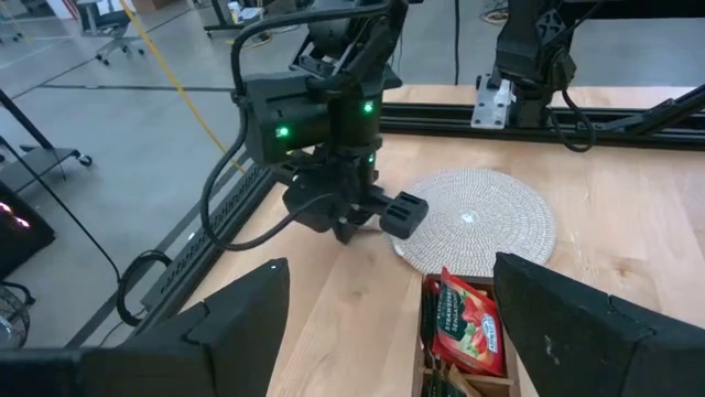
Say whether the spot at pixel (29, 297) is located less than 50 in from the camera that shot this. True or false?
false

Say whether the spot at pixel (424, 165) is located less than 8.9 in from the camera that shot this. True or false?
false

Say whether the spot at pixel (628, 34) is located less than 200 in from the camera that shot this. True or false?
true

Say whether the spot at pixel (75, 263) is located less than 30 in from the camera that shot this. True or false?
false

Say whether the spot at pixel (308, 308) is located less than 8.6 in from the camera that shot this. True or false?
false

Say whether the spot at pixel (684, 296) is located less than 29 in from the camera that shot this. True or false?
true

